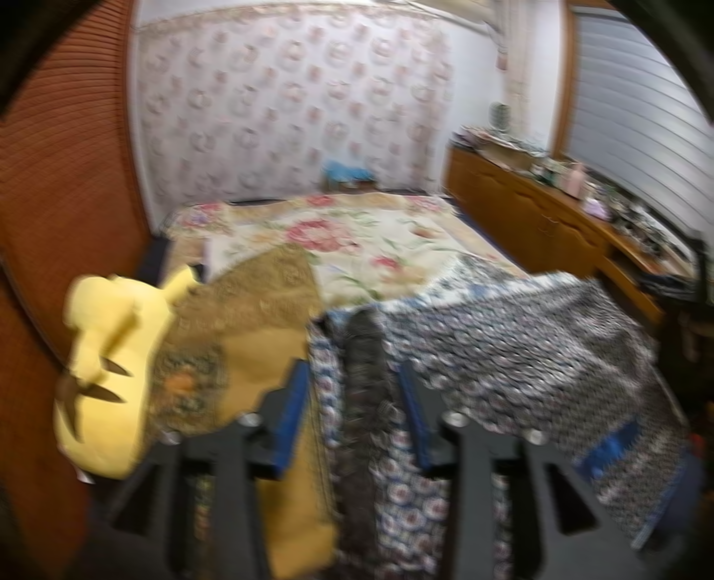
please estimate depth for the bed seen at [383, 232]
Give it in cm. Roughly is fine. 109 centimetres
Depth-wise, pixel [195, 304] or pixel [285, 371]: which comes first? Pixel [285, 371]
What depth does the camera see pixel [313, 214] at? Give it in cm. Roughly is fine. 118 centimetres
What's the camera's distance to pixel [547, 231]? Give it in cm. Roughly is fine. 125 centimetres
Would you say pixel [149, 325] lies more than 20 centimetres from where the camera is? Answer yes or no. Yes
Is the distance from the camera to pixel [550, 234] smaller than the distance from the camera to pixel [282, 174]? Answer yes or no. Yes
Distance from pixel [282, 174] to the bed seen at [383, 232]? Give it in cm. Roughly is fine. 112 centimetres
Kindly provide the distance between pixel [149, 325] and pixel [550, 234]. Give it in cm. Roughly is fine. 174 centimetres
